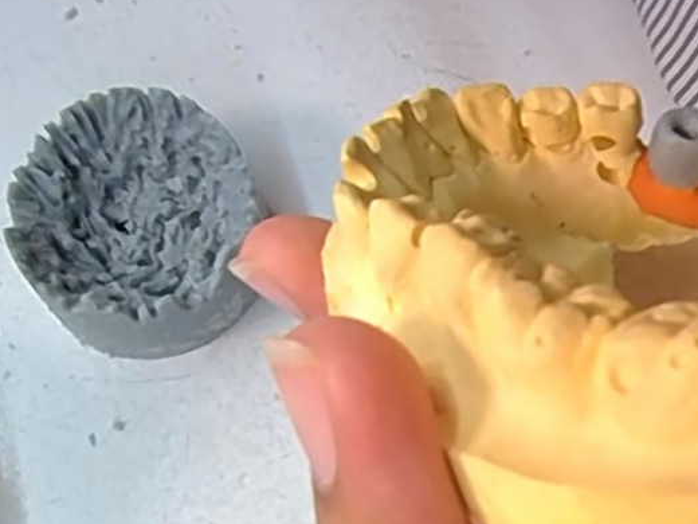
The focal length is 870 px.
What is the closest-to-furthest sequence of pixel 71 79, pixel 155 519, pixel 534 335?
pixel 534 335 < pixel 155 519 < pixel 71 79

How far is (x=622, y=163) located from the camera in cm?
9.6

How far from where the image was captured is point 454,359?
0.234 ft

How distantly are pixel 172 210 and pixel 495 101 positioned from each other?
11.2cm

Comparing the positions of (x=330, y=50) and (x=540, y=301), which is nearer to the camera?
(x=540, y=301)

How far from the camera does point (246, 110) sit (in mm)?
216

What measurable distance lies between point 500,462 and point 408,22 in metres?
0.18

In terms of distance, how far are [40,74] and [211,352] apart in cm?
8.9

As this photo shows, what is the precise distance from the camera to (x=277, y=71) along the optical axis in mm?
221

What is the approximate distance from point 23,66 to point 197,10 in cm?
4.8

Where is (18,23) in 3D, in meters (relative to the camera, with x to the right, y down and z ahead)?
(-0.088, -0.063, 0.227)

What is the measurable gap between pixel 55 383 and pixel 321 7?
0.383ft

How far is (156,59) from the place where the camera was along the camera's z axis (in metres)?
0.22

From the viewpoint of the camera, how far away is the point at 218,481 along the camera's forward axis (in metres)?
0.18

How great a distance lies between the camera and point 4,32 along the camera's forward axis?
0.23m

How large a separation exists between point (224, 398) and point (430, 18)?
112 mm

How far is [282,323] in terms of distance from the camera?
193 millimetres

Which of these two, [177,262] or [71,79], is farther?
[71,79]

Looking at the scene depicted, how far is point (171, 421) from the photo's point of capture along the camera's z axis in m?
0.18

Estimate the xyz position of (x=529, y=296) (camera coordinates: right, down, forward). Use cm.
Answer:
(1.3, 0.2, 6.4)

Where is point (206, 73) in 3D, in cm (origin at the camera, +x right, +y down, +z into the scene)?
(-3.7, -4.8, 22.0)

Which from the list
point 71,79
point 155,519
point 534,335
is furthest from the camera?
point 71,79

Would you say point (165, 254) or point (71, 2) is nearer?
point (165, 254)
